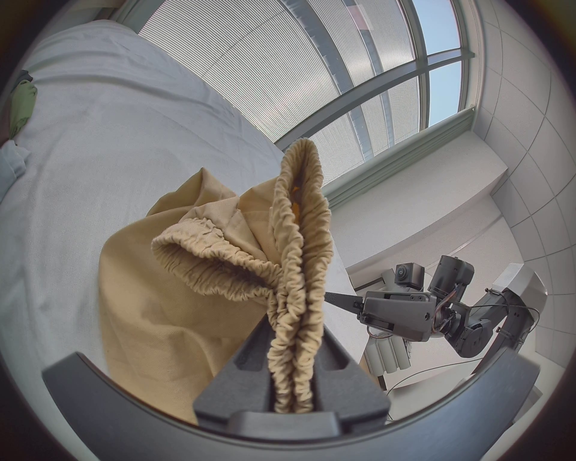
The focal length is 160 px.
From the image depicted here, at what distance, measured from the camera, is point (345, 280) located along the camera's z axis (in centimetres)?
84.7

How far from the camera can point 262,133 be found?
3.102 feet

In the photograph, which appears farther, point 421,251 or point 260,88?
point 421,251

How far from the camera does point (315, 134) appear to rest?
118.4 centimetres

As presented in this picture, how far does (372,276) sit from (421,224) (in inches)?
41.92

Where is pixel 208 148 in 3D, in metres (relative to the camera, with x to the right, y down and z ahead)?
(-0.217, -0.228, 0.367)

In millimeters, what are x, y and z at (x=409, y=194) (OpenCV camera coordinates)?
(1475, -448, 1574)

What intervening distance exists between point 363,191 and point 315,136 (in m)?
1.009

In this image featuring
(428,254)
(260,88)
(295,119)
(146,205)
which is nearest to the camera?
(146,205)

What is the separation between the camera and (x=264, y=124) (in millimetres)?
1067

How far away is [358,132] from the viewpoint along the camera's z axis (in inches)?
48.52

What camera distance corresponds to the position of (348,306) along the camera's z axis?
0.665 feet

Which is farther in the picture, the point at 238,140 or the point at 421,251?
the point at 421,251

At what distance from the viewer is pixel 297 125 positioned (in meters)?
1.155

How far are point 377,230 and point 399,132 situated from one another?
3.807 ft

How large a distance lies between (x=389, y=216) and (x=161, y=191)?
2045mm

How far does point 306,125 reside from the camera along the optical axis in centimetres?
112.5

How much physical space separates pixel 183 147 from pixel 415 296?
1.565ft

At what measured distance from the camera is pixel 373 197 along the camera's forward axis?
70.32 inches

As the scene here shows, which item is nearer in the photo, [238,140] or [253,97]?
[238,140]

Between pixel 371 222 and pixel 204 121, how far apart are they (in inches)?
74.43

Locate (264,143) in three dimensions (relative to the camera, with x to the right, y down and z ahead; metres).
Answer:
(-0.141, -0.527, 0.850)

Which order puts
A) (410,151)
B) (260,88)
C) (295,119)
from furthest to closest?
(410,151)
(295,119)
(260,88)
